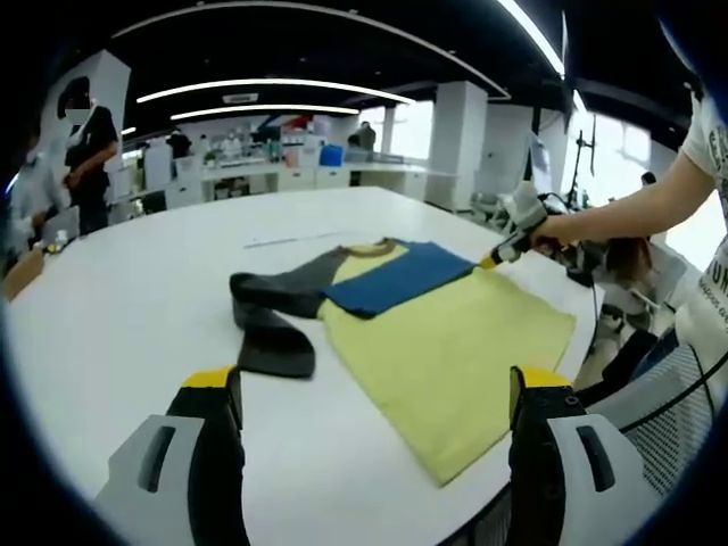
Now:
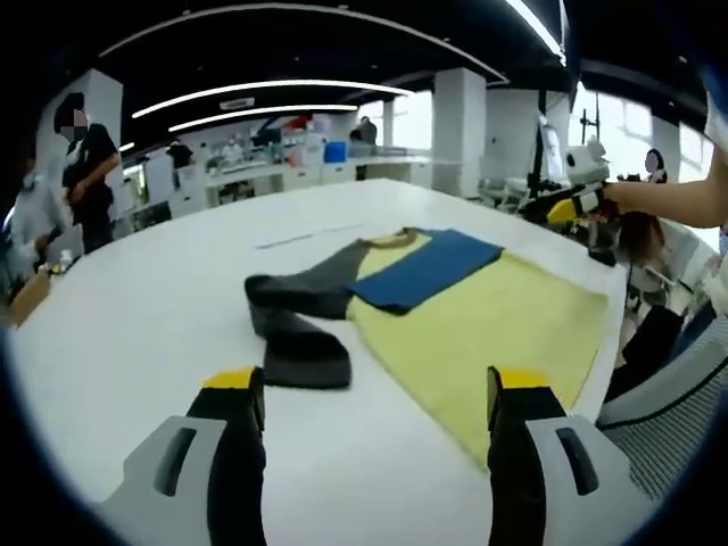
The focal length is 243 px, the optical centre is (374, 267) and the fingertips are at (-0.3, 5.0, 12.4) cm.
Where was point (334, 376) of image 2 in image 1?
[300, 367]
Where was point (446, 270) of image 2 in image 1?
[417, 280]
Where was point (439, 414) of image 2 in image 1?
[389, 412]
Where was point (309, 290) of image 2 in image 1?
[287, 291]
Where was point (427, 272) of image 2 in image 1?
[399, 281]
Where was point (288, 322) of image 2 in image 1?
[265, 319]
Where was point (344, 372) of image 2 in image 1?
[308, 365]
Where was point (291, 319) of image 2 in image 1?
[269, 316]
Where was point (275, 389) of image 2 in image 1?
[249, 375]
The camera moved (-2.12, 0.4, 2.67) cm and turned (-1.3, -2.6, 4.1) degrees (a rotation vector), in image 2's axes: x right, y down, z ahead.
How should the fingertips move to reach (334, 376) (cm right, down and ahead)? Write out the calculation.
Match in image 1: (300, 367)
Lens distortion: too large to triangulate
Estimated depth ≈ 20.2 cm
Right of the camera ≈ -3.6 cm
Down from the camera ≈ 9.9 cm
From the fingertips = (right, down, depth) - fingertips = (-3.6, 9.9, 20.2) - (-0.3, 5.0, 12.4) = (-3.3, 4.9, 7.8) cm
Would closing now pinch that exact spot? no
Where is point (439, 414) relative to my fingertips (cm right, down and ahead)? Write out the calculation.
Match in image 1: (389, 412)
Lens distortion: too large to triangulate
Estimated depth ≈ 16.6 cm
Right of the camera ≈ 5.3 cm
Down from the camera ≈ 12.0 cm
From the fingertips = (right, down, depth) - fingertips = (5.3, 12.0, 16.6) - (-0.3, 5.0, 12.4) = (5.6, 7.0, 4.2) cm
Would closing now pinch that exact spot? no
